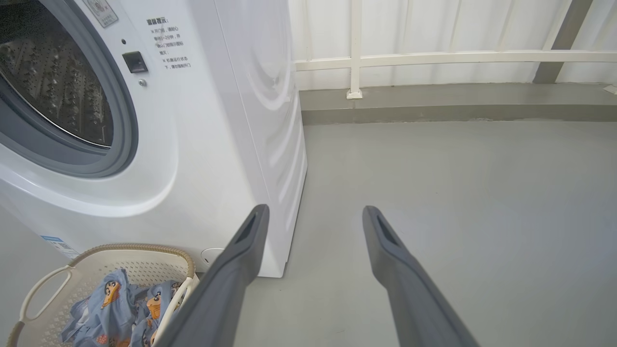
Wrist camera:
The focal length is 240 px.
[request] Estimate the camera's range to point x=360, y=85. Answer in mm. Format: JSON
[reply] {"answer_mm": 1133}
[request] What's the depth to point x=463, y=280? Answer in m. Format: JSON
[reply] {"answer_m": 0.482}
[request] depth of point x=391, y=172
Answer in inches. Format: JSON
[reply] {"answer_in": 30.4}
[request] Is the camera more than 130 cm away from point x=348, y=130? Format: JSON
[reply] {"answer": false}
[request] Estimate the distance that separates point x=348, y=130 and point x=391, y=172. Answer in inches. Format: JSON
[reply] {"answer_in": 12.2}
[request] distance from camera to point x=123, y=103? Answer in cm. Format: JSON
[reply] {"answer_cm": 30.0}
